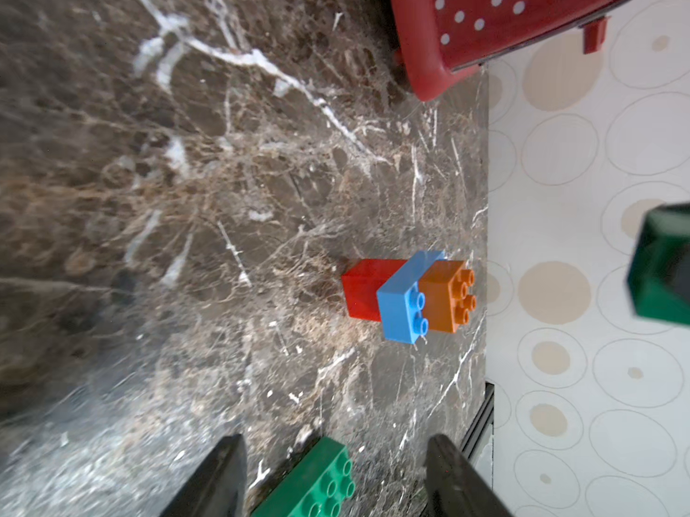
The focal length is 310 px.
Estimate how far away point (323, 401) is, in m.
0.215
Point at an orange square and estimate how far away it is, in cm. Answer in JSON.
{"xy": [447, 296], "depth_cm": 18.0}
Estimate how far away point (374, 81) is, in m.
0.248
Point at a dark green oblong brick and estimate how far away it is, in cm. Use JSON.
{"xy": [306, 498], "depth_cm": 17.8}
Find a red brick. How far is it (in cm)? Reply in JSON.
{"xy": [367, 289], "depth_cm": 21.4}
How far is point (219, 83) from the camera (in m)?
0.146
